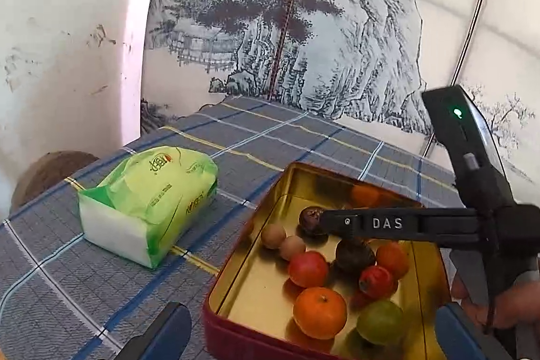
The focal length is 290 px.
Question: Check whether the tangerine at x=319, y=312 measures more than 2.3 centimeters from side to side.
Answer: Yes.

Question: The red fruit at x=309, y=269 is how far from the camera? Measure in centimeters.
Answer: About 23.8 centimeters.

Question: So how far is the tangerine at x=319, y=312 from the green tissue pack at x=138, y=211? Measure in centimeters.
Answer: About 15.8 centimeters.

Question: How far does the camera sit from the green tissue pack? Measure in centimeters.
Answer: About 20.0 centimeters.

